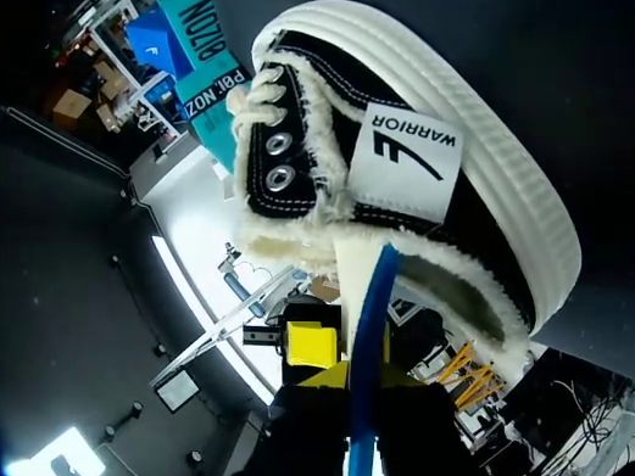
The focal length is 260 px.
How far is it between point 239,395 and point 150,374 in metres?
1.30

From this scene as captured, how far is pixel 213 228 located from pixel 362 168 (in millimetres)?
3535

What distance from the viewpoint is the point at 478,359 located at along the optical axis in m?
2.47

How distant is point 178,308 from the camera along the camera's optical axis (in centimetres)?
311.9

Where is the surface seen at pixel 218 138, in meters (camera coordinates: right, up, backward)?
(-0.191, 0.190, -0.436)

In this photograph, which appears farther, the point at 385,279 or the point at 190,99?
the point at 190,99

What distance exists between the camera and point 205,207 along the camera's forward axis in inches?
131.34

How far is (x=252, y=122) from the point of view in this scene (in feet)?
0.36

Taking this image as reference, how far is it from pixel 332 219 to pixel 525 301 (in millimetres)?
85

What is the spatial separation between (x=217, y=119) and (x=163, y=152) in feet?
11.74

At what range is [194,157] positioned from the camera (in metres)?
3.37

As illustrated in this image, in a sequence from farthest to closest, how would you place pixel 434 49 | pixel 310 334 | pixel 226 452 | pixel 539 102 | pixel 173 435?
pixel 226 452
pixel 173 435
pixel 310 334
pixel 434 49
pixel 539 102

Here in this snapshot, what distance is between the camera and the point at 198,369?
294.1 cm

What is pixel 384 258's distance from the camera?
9.1cm

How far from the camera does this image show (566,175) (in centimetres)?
6.0

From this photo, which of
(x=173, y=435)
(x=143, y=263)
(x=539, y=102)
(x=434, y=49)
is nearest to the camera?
(x=539, y=102)

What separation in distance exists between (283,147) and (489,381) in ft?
11.29

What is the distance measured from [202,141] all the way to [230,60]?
8.27 inches

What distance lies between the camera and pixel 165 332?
3.04m

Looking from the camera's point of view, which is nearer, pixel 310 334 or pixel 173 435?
pixel 310 334

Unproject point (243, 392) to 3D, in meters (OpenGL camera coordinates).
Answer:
(-1.113, -2.081, -2.980)

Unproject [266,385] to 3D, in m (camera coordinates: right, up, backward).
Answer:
(-0.724, -1.856, -2.864)

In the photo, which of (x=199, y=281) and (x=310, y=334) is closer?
(x=310, y=334)
